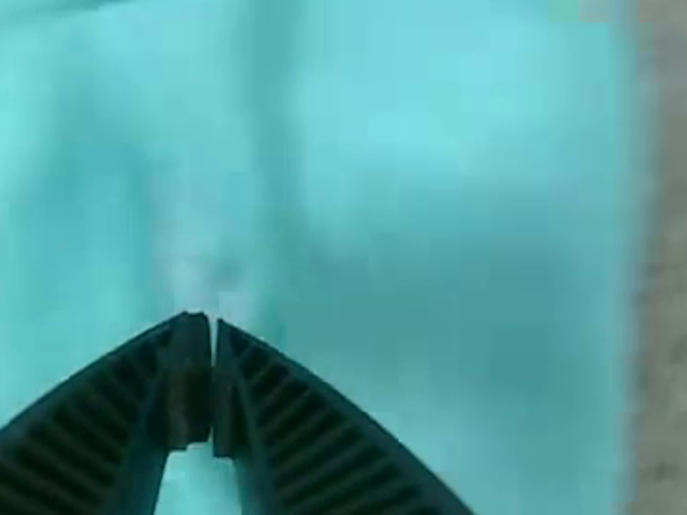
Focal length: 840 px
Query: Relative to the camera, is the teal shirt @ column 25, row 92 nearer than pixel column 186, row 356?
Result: no
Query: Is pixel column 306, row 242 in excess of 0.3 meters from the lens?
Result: no
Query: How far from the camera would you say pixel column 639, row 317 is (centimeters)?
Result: Maybe 18 centimeters.
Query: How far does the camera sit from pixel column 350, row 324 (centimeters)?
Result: Pixel column 350, row 324 sits about 17 centimeters away.
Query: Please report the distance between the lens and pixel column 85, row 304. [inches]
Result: Estimated at 6 inches.
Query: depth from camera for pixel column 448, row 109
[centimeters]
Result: Maybe 15 centimeters.
